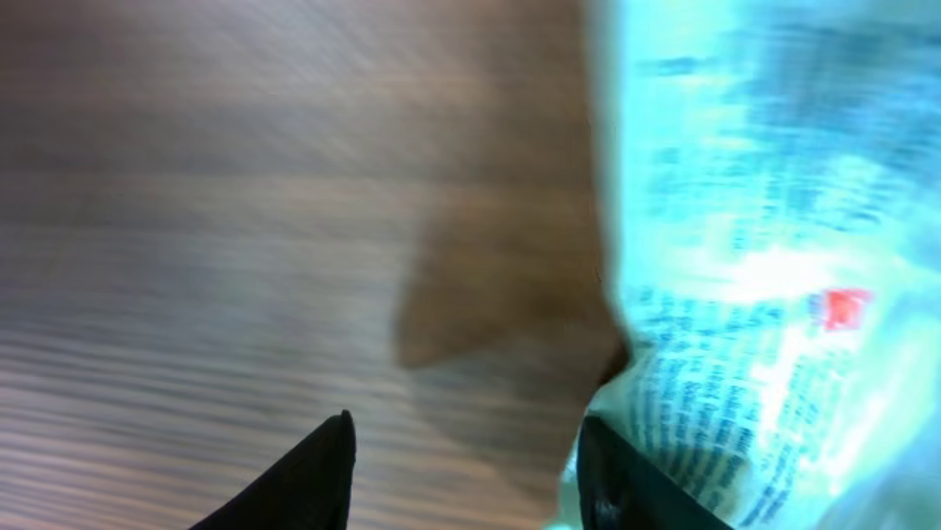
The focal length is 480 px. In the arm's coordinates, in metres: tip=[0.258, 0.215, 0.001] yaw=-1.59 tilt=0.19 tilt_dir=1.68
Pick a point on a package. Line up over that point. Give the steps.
Package: pixel (769, 97)
Spot straight below the gripper: (477, 390)
Offset right in the image ~ 0.042 m
Offset up in the image ~ 0.065 m
Image right, in the arm's axes = (cos(yaw), sin(yaw)) = (cos(-1.59), sin(-1.59)) = (-0.019, -1.000)
Image up, in the arm's axes = (-sin(yaw), cos(yaw)) = (1.000, -0.019)
Move = offset right * image right + offset up * image up = 0.042 * (-0.019, -1.000) + 0.065 * (1.000, -0.019) = (0.064, -0.043) m
Target = tip + move = (0.258, 0.215) + (0.064, -0.043) = (0.322, 0.172) m
Distance to move = sqrt(0.064**2 + (-0.043)**2) = 0.077 m
Lined up before the move (within 0.02 m)? 0.077 >= 0.02, so no
